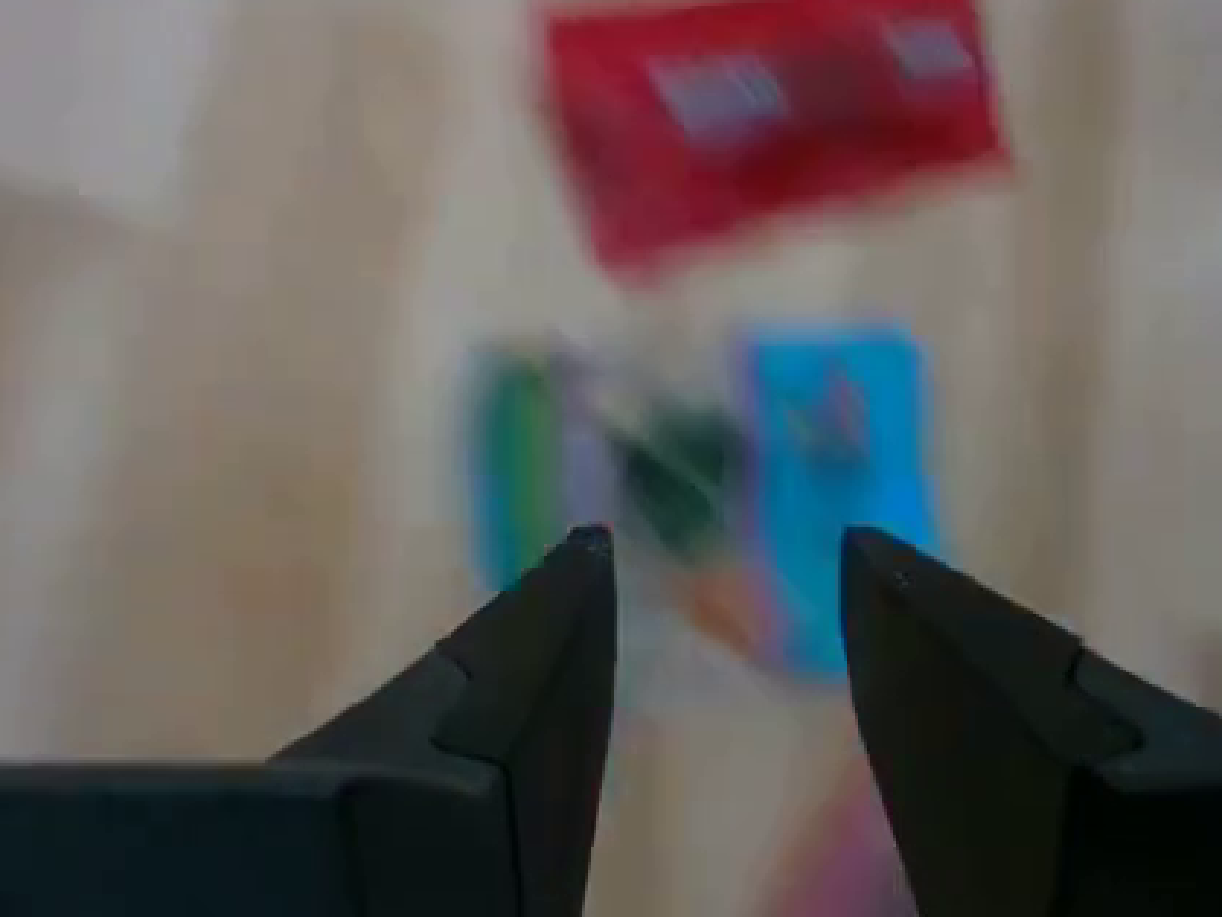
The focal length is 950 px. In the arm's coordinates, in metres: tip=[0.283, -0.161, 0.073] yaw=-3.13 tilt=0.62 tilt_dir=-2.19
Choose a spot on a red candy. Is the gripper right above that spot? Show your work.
Red candy: pixel (763, 100)
Where the gripper would land: (545, 554)
Offset right in the picture ≈ 0.041 m
Offset up in the picture ≈ 0.093 m
Picture right, in the arm's axes = (cos(yaw), sin(yaw)) = (cos(-3.13), sin(-3.13)) = (-1.000, -0.012)
Picture up, in the arm's axes = (-sin(yaw), cos(yaw)) = (0.012, -1.000)
Move = offset right * picture right + offset up * picture up = 0.041 * (-1.000, -0.012) + 0.093 * (0.012, -1.000) = (-0.040, -0.093) m
Target = tip + move = (0.283, -0.161) + (-0.040, -0.093) = (0.243, -0.254) m
Distance to move = sqrt((-0.040)^2 + (-0.093)^2) = 0.101 m
Lined up (within 0.02 m)? 0.101 >= 0.02, so no
